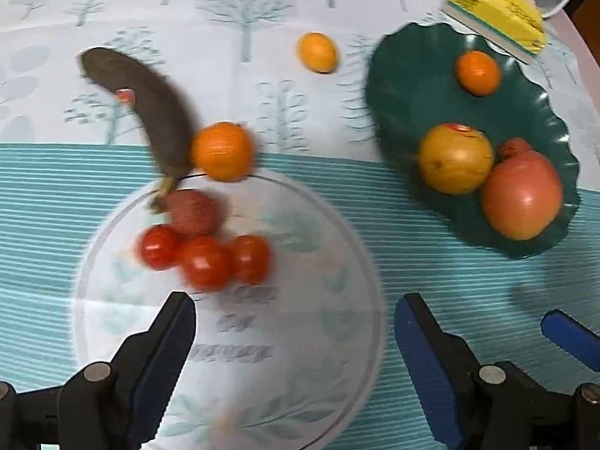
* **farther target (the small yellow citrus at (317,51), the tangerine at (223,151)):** The small yellow citrus.
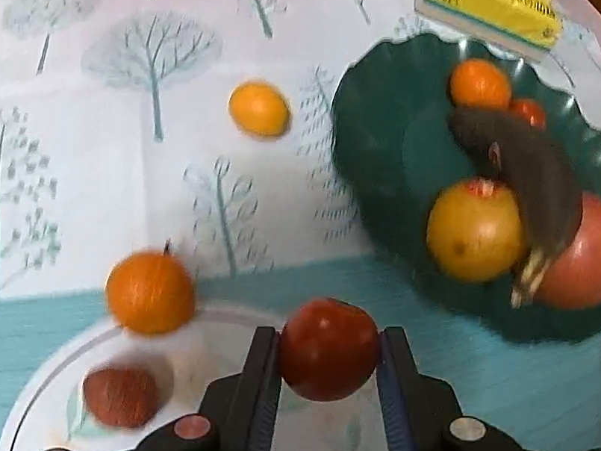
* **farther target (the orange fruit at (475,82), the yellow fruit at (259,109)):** The orange fruit.
